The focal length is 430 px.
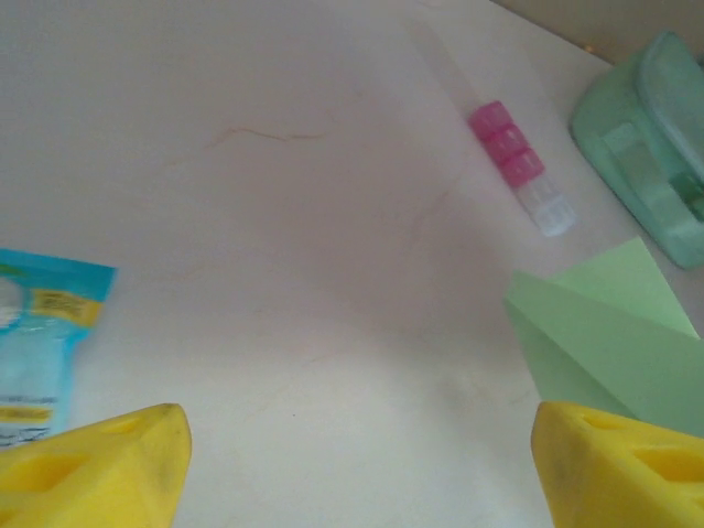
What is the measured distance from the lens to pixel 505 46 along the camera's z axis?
1.717ft

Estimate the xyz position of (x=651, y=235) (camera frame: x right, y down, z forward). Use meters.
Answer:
(0.368, -0.035, 0.526)

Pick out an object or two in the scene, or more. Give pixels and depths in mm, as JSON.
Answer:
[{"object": "tube", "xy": [522, 169], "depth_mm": 417}, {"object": "packet", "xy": [39, 331], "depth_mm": 192}]

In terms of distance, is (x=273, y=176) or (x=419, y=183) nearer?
(x=273, y=176)

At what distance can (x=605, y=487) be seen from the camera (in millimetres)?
68

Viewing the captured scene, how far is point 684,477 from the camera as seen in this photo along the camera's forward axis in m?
0.070

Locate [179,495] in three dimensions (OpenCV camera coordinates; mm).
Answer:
(-37, 49, 91)

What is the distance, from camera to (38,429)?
184 millimetres

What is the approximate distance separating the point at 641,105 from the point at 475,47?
0.621 ft

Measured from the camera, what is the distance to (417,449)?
28.3cm

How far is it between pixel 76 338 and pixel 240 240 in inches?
4.20

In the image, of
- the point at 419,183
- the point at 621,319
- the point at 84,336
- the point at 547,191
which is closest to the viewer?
the point at 84,336

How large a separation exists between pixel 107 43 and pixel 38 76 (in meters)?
0.050

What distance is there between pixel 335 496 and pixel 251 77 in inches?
11.47

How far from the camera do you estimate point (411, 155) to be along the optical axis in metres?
0.376

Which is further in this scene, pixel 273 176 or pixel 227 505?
pixel 273 176

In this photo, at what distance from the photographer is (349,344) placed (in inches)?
11.27

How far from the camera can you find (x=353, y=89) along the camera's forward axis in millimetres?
370
